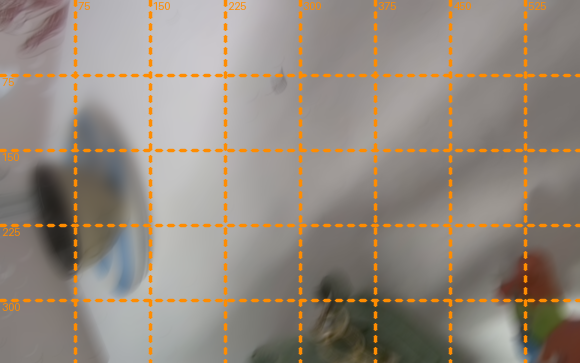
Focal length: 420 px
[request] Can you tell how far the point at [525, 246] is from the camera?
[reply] 166 mm
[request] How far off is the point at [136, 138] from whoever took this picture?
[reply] 445 mm
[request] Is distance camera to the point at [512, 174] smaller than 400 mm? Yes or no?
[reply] yes
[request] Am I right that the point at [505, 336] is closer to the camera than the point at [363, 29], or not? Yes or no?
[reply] yes
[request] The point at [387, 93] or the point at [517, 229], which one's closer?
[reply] the point at [517, 229]
